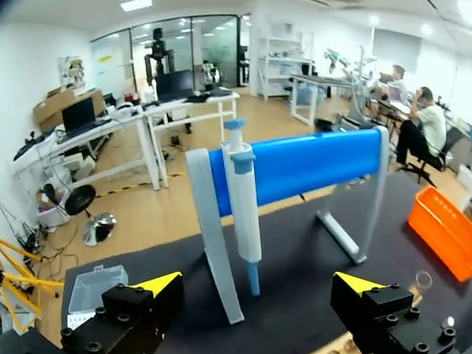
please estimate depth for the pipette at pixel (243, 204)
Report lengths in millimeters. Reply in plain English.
In this image, the depth of the pipette at pixel (243, 204) is roughly 184 millimeters.
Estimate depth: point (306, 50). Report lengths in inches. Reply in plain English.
The distance between the lens and point (306, 50) is 160.3 inches.
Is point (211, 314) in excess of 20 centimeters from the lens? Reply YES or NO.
YES.
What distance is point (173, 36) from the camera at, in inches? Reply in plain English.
Point (173, 36) is at a depth of 168.0 inches.
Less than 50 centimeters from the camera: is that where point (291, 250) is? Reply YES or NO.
YES.
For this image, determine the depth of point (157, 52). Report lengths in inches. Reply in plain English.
The distance between the lens and point (157, 52) is 89.9 inches.
